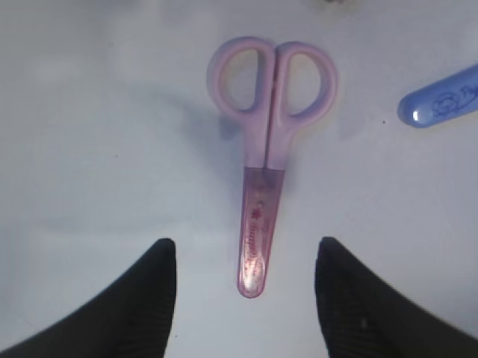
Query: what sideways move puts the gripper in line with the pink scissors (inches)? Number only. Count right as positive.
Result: +0.4
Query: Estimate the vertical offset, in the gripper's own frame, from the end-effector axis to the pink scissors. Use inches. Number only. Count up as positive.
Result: +1.3
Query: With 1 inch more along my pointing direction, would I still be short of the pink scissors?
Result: Yes
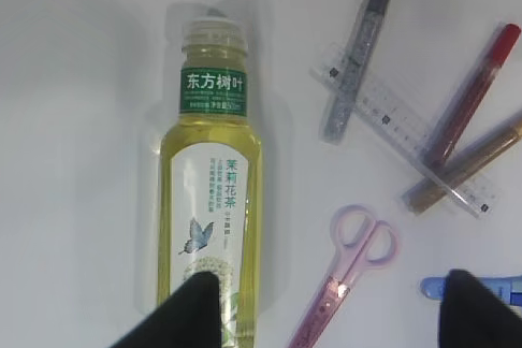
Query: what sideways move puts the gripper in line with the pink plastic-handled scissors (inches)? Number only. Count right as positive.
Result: +0.8
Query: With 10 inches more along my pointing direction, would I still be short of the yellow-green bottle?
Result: No
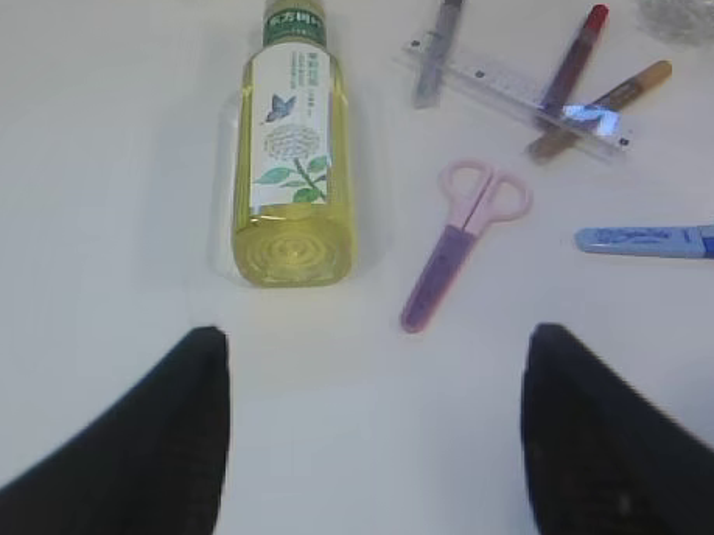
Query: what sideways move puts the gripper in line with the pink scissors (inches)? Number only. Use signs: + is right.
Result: +2.4
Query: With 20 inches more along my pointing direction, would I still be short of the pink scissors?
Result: No
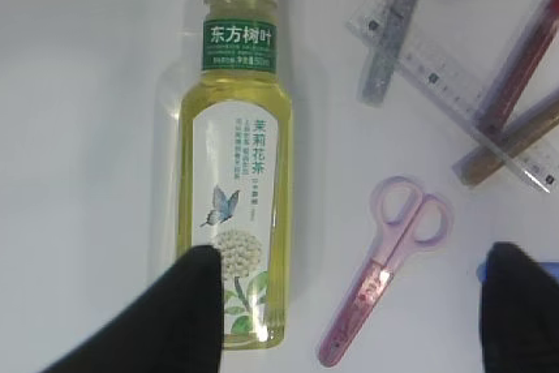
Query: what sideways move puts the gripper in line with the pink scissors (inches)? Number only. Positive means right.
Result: +1.2
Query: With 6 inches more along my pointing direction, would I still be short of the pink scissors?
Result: Yes
